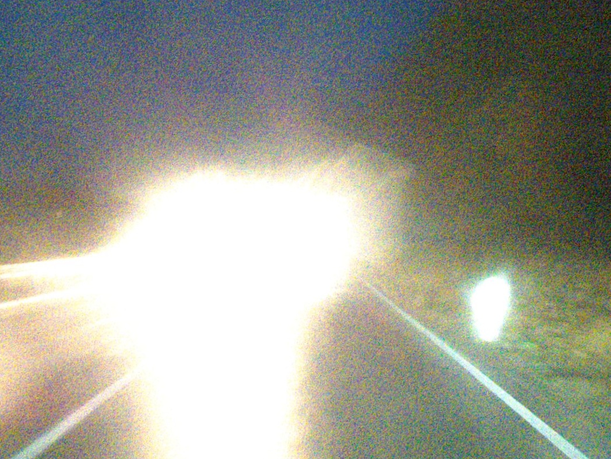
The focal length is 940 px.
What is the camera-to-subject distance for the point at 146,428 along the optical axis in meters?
7.26

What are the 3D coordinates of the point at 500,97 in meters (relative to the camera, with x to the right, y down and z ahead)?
(7.37, -4.73, 35.31)

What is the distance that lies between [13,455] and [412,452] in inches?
108

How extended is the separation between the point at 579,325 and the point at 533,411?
6.10m

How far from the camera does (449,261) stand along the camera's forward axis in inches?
1384

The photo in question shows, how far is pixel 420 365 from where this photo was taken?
10.8 m

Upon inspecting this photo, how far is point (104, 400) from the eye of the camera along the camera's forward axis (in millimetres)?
8731

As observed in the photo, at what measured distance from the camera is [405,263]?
42912 millimetres

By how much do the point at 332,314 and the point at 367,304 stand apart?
2.56 metres

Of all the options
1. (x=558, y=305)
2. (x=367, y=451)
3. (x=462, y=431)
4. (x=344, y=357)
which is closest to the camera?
(x=367, y=451)

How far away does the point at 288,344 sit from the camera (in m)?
13.0

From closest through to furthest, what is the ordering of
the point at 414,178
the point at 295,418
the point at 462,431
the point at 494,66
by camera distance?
the point at 462,431
the point at 295,418
the point at 494,66
the point at 414,178

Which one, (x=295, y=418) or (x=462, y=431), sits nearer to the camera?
(x=462, y=431)

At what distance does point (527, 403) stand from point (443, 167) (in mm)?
33488

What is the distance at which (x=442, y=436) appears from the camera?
23.3ft

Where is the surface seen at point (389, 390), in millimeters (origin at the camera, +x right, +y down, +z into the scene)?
(820, 1486, 9105)

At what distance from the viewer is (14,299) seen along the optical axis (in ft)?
69.9

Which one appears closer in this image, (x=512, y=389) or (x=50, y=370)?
(x=512, y=389)

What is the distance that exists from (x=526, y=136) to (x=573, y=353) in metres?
17.2

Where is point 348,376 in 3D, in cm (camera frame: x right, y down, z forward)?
(46, 147, 982)

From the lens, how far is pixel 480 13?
78.5 ft

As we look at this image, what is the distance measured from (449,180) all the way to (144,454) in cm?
3613
